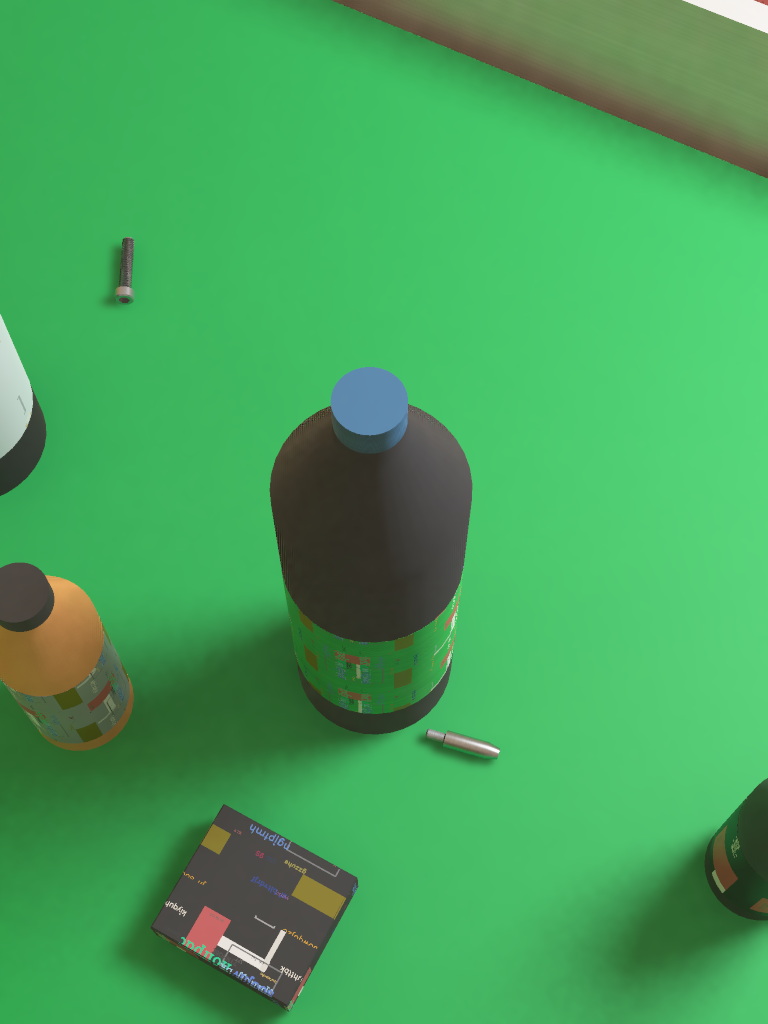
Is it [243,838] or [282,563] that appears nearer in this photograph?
[282,563]

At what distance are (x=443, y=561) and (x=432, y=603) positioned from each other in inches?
1.67

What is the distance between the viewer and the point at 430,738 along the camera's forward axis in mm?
854

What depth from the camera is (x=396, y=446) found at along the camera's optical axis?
0.61 m

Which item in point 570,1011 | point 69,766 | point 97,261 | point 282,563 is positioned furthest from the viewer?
point 97,261

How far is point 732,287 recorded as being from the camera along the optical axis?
98.1 centimetres

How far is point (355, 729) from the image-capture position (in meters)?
0.86

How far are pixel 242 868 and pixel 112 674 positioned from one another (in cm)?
12.2

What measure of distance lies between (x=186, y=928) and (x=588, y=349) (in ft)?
1.40

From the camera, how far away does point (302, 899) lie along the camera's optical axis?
797 mm

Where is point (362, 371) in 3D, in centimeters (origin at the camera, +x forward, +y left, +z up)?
(60.0, 0.8, 5.5)

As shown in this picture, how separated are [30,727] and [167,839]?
4.02 inches

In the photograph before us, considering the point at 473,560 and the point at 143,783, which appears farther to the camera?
the point at 473,560

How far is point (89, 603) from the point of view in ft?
2.50

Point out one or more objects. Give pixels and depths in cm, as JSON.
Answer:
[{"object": "bolt", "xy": [126, 271], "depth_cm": 97.4}, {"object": "bottle", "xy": [60, 660], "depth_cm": 74.4}]

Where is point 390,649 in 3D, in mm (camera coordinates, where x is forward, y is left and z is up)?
(731, -3, -65)

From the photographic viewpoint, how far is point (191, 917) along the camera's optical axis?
0.79m

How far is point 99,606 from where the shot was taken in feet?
2.93
